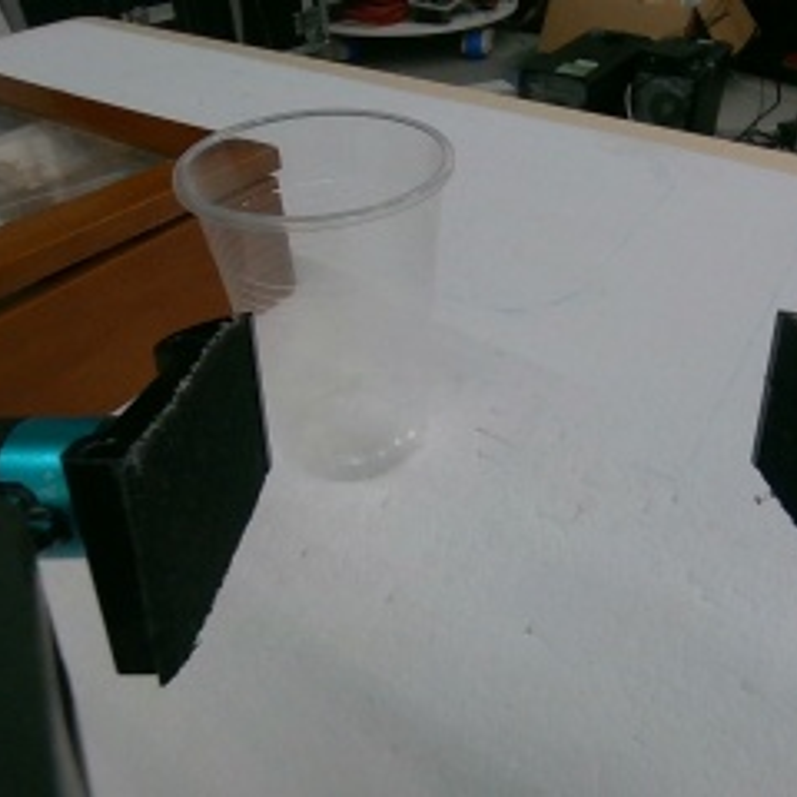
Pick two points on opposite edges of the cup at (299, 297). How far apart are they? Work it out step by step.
True span ≈ 10.5 cm
Edge pixels: (283, 458), (319, 111)
Span in pixels = √((319 - 283)² + (458 - 111)²) = 349 px
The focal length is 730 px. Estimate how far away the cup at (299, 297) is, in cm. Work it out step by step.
Distance = focal length × true span / span in pixels = 730 × 10.5 / 349 = 22.0 cm
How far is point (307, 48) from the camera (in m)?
2.581
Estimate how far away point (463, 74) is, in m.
2.639
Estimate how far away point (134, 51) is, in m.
0.583
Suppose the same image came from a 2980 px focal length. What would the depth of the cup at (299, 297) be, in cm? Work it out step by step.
Distance = focal length × true span / span in pixels = 2980 × 10.5 / 349 = 89.7 cm
